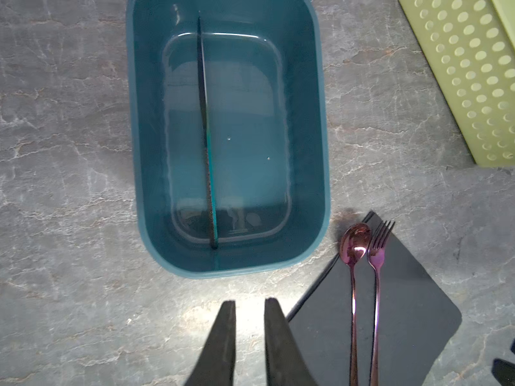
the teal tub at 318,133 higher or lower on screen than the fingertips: higher
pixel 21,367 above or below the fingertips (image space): below
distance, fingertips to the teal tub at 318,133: 16 cm
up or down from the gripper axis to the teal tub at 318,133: up
